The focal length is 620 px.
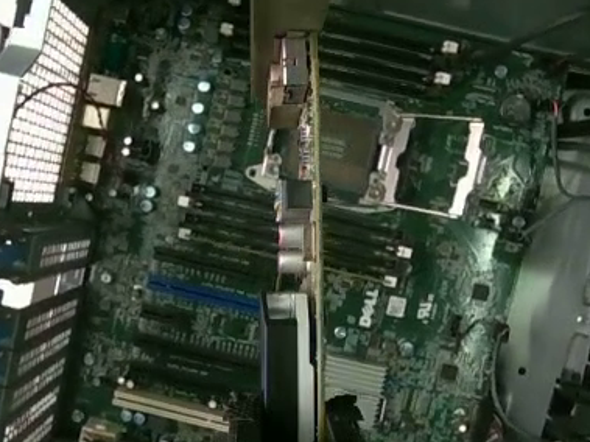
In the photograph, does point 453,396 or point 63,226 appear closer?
point 63,226

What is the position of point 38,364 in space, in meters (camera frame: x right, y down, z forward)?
(-0.155, 0.087, 0.358)

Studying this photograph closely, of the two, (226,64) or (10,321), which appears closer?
(10,321)

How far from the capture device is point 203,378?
16.63 inches

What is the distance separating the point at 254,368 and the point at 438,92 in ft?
0.735

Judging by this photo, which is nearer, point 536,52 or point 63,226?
point 63,226

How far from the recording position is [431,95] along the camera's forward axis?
1.367ft

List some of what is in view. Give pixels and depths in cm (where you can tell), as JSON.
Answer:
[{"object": "gpu", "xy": [295, 243]}, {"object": "CPU socket", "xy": [425, 157], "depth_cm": 42.2}, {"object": "motherboard", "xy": [167, 167], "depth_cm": 41.9}]

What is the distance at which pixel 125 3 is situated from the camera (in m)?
0.391

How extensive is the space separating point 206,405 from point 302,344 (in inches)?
12.00

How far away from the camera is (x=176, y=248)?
42.0 cm

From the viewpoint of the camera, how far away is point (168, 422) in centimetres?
42.2

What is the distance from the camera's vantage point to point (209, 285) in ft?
1.381

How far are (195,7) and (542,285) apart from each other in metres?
0.308

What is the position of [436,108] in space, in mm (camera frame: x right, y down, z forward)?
(95, -76, 421)

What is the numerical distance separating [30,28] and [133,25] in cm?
14.2

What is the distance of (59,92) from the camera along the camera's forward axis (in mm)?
354

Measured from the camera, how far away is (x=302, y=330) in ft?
0.469
